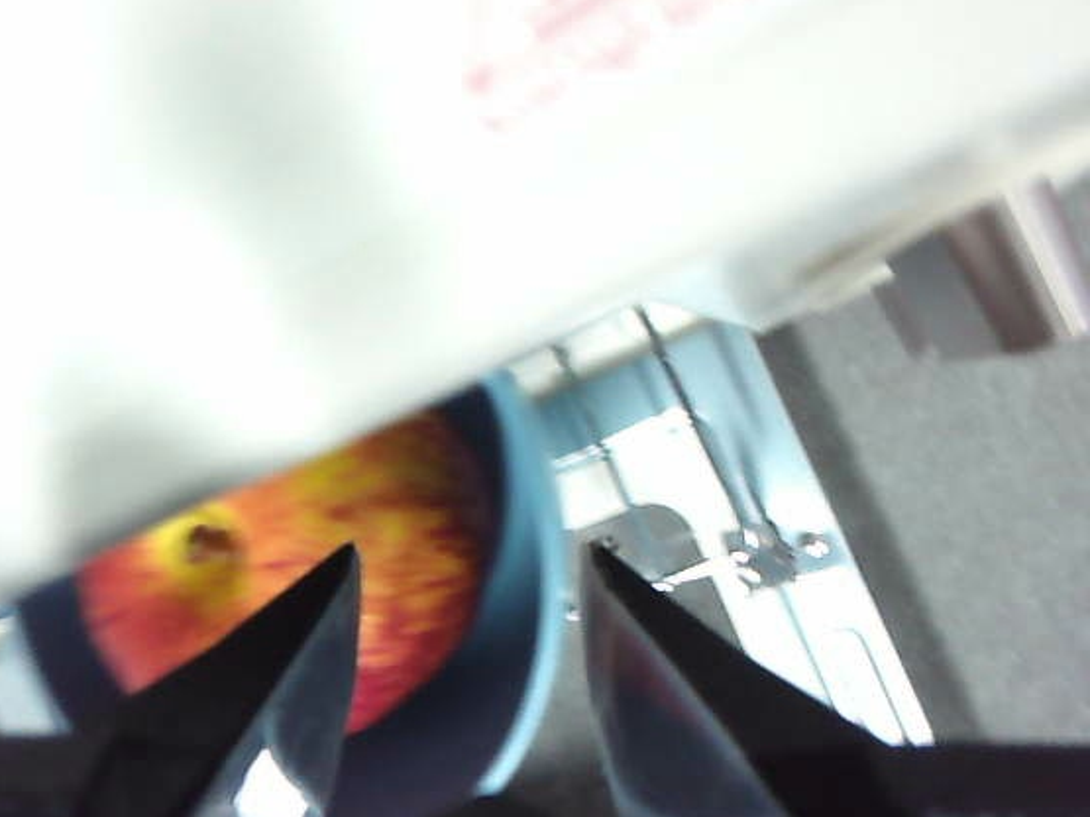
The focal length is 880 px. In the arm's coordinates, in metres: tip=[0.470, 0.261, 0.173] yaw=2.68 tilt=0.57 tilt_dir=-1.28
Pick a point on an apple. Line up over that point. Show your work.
Apple: pixel (403, 495)
Going straight down, the gripper lands at: (532, 546)
Offset right in the picture ≈ -0.021 m
Offset up in the picture ≈ 0.009 m
Picture right, in the arm's axes = (cos(yaw), sin(yaw)) = (cos(2.68), sin(2.68)) = (-0.895, 0.445)
Picture up, in the arm's axes = (-sin(yaw), cos(yaw)) = (-0.445, -0.895)
Move = offset right * picture right + offset up * picture up = -0.021 * (-0.895, 0.445) + 0.009 * (-0.445, -0.895) = (0.015, -0.017) m
New position = tip + move = (0.470, 0.261) + (0.015, -0.017) = (0.485, 0.244) m
Length of the move = sqrt(0.015^2 + (-0.017)^2) = 0.023 m
Lined up before the move (within 0.02 m)? 0.023 >= 0.02, so no
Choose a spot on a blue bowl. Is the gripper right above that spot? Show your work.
Blue bowl: pixel (454, 743)
Going straight down, the gripper lands at: (532, 546)
Offset right in the picture ≈ -0.014 m
Offset up in the picture ≈ -0.035 m
Picture right, in the arm's axes = (cos(yaw), sin(yaw)) = (cos(2.68), sin(2.68)) = (-0.895, 0.445)
Picture up, in the arm's axes = (-sin(yaw), cos(yaw)) = (-0.445, -0.895)
Move = offset right * picture right + offset up * picture up = -0.014 * (-0.895, 0.445) + (-0.035) * (-0.445, -0.895) = (0.028, 0.025) m
New position = tip + move = (0.470, 0.261) + (0.028, 0.025) = (0.498, 0.286) m
Length of the move = sqrt(0.028^2 + 0.025^2) = 0.038 m
Lined up (within 0.02 m)? 0.038 >= 0.02, so no
